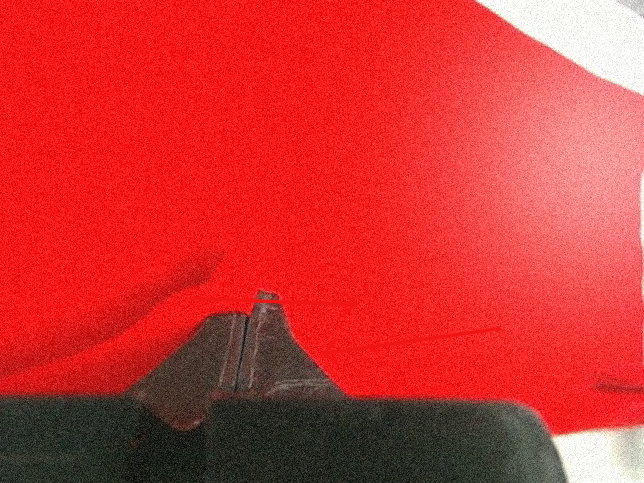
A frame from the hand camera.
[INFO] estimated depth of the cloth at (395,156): 39cm
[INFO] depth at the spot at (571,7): 51cm
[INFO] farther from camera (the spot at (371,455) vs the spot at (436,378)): The spot at (436,378)
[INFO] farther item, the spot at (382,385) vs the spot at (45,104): The spot at (382,385)
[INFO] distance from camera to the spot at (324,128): 36cm
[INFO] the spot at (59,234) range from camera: 27cm
